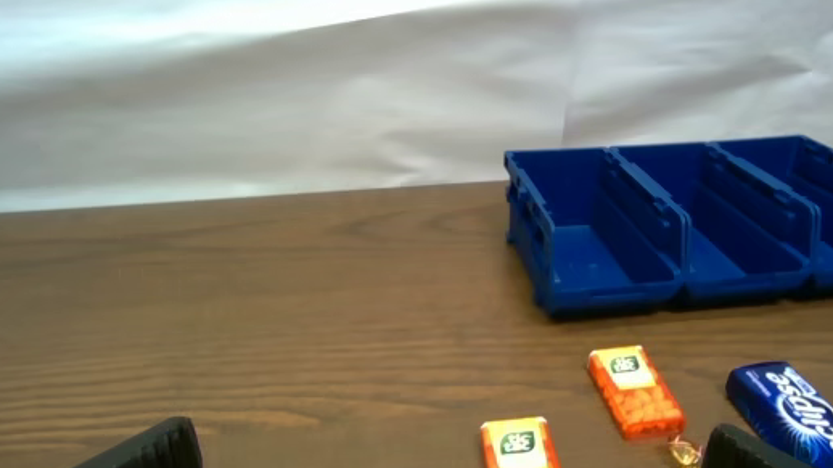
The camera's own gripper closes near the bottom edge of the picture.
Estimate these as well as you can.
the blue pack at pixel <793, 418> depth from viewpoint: 282 millimeters
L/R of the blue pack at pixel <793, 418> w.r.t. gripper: Right
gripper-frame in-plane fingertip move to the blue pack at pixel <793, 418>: Right 183 millimeters, then down 128 millimeters
